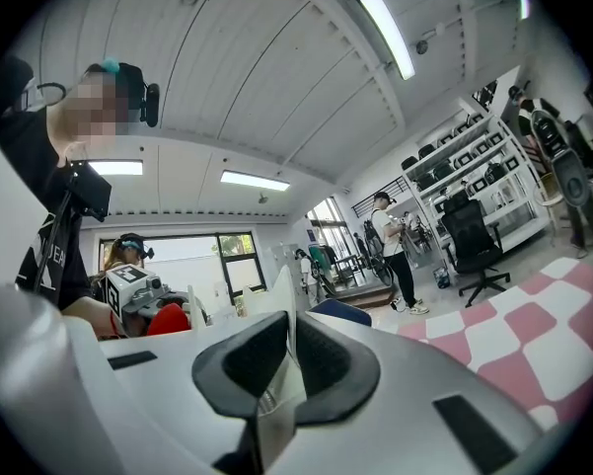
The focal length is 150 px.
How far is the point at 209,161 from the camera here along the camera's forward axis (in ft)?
6.14

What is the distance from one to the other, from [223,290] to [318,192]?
3102mm

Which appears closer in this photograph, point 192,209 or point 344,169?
point 192,209

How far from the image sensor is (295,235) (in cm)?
467.4

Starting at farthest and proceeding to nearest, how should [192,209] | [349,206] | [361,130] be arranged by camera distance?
[349,206], [192,209], [361,130]

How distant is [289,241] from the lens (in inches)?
174.56

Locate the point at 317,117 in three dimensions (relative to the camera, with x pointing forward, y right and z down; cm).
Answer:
(180.3, 31.4, -174.3)

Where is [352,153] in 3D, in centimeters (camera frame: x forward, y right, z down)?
(280.9, 119.9, -176.9)

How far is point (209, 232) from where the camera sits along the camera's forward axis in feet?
10.70

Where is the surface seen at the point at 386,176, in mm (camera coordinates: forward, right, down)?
(5912, 4074, -2754)

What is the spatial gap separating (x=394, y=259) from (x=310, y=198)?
2727mm

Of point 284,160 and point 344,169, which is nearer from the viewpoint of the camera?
point 284,160

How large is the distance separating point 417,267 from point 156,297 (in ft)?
14.16

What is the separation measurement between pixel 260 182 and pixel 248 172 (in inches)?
17.67

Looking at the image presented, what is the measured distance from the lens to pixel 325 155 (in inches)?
104.67

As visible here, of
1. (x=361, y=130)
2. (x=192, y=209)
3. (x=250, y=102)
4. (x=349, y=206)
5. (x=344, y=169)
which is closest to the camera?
(x=250, y=102)

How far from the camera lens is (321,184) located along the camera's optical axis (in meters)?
3.52

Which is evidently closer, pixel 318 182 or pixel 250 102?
pixel 250 102

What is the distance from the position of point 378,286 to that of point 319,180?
253.2 cm

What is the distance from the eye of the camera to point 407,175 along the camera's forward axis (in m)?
1.99

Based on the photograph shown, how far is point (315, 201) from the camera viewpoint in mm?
3816

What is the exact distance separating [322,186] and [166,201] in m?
3.39

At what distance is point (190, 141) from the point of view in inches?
52.86
